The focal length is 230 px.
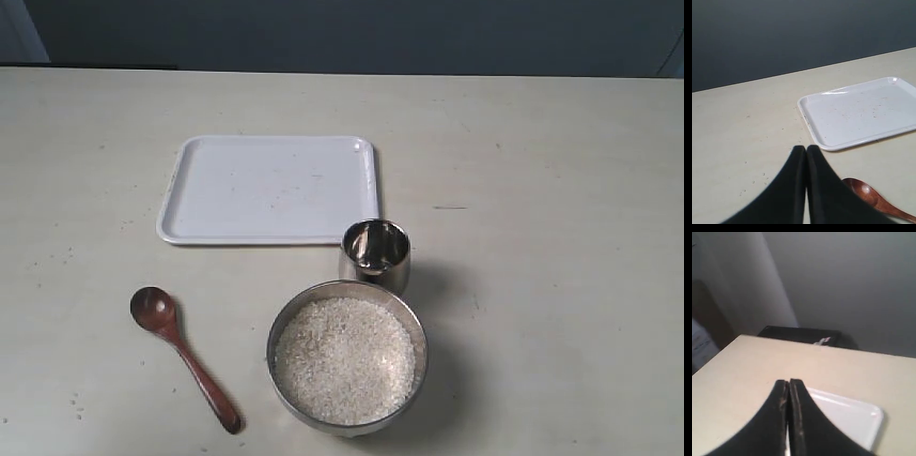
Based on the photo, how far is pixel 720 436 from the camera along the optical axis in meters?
0.660

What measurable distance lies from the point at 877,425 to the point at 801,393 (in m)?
0.477

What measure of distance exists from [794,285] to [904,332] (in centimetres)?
55.3

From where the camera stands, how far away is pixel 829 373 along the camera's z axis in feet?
2.337

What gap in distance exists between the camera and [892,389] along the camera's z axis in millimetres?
586

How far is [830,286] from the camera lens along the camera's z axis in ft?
3.276

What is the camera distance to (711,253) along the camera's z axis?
1.421 metres

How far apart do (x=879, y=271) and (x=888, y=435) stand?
55.3 centimetres

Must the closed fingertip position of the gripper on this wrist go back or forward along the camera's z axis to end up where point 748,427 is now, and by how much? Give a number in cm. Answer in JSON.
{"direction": "back", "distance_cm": 4.7}

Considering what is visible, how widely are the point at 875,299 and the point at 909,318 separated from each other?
0.140m

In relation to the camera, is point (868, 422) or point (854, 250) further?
point (854, 250)

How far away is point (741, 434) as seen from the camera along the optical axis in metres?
0.069

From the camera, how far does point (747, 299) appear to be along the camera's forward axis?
1516mm

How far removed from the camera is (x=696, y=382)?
3.165 feet

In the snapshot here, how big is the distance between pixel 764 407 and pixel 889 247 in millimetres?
793

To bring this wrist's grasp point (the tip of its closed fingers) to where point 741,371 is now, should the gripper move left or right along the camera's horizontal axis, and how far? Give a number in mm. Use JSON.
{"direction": "left", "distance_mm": 239}

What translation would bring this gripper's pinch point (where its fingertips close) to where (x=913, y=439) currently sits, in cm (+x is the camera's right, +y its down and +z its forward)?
(22.1, 15.9, 35.2)

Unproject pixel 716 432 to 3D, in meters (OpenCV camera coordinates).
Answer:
(-0.255, 0.260, 0.676)

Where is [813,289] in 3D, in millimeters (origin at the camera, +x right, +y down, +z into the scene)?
(45, -256, 1079)

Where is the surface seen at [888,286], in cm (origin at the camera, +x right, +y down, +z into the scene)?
(30.0, -20.5, 83.5)

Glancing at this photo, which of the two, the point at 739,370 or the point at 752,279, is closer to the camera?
the point at 739,370

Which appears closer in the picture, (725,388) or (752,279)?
(725,388)

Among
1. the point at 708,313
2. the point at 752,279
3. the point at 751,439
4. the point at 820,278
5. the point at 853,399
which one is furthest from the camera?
the point at 708,313

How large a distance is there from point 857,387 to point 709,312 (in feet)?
5.087

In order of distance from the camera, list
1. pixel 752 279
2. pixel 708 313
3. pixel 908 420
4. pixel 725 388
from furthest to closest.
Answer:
pixel 708 313, pixel 752 279, pixel 725 388, pixel 908 420

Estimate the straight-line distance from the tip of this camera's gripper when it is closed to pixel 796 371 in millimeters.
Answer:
659

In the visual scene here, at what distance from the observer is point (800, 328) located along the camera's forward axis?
1425 millimetres
